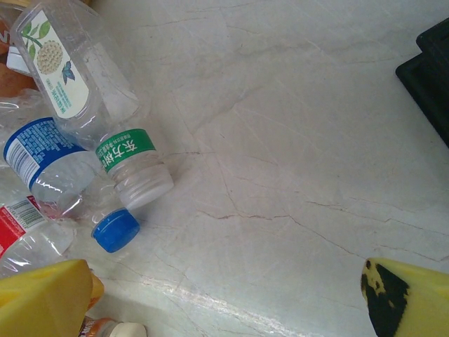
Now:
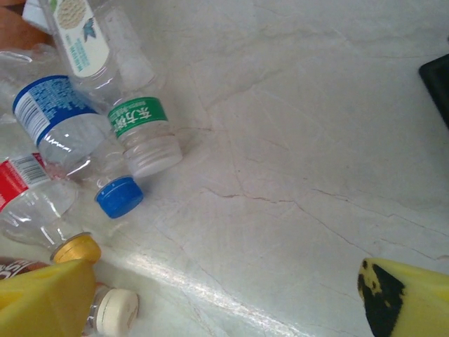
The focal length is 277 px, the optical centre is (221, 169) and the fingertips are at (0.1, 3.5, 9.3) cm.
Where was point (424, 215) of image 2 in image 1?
[422, 217]
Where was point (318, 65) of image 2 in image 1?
[296, 78]
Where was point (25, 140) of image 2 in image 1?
[20, 184]
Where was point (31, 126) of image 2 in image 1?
[23, 171]
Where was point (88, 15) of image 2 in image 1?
[65, 58]
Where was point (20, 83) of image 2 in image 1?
[10, 129]
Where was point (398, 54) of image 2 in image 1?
[374, 58]
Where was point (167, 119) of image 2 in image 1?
[155, 148]
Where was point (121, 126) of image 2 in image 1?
[109, 161]
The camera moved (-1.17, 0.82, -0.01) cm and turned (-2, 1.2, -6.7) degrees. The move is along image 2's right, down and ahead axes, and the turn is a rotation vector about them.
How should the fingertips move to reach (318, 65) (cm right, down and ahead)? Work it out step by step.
Match in image 1: (296, 78)
Lens distortion: small
Without the rotation = (296, 78) rotated by (2, -1.2, 6.7) degrees = (301, 77)
Parallax in x = 301 - 318 = -17 px
Pixels from centre = 301 - 221 = 80 px
Depth = (focal length · move right - pixels from centre · move ahead) / parallax = (277 · (-1.17) - 80 · (-0.01)) / (-17) = (-324.09 - (-0.8)) / (-17) = -323.29 / (-17) = 19.0 cm
Right of the camera ≈ 6.8 cm
Down from the camera ≈ -7.2 cm
Offset = (right, down, depth) - fingertips = (6.8, -7.2, 19.0) - (0.1, 3.5, 9.3) = (6.7, -10.7, 9.7) cm
Between the fingers? no
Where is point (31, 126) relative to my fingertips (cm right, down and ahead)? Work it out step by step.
Match in image 1: (23, 171)
Lens distortion: small
Without the rotation = (23, 171) rotated by (2, -1.2, 6.7) degrees = (15, 137)
Parallax in x = 15 - 31 = -16 px
Pixels from centre = 15 - 221 = -206 px
Depth = (focal length · move right - pixels from centre · move ahead) / parallax = (277 · (-1.17) - (-206) · (-0.01)) / (-16) = (-324.09 - 2.06) / (-16) = -326.15 / (-16) = 20.4 cm
Right of the camera = (x - centre x) · depth / focal length = (31 - 221) · 20.4 / 277 = -14.0 cm
Down from the camera = (y - centre y) · depth / focal length = (126 - 169) · 20.4 / 277 = -3.2 cm
Offset = (right, down, depth) - fingertips = (-14.0, -3.2, 20.4) - (0.1, 3.5, 9.3) = (-14.1, -6.7, 11.1) cm
Between the fingers? no
